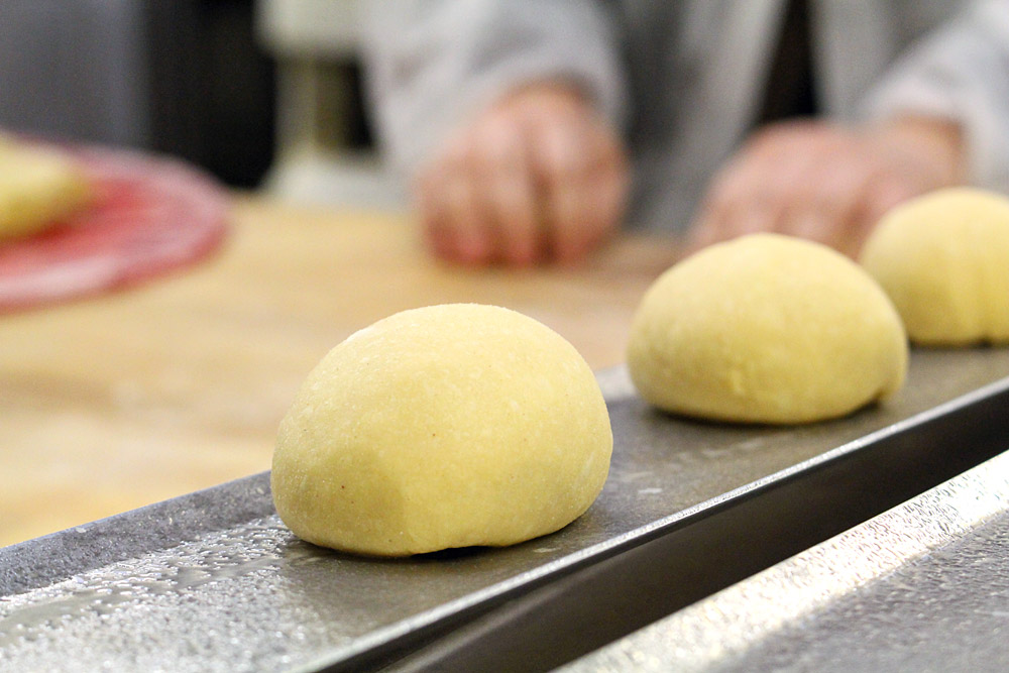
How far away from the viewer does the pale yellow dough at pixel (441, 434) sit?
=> 43.6 cm
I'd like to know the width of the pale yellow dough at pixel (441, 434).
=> 9.0 cm
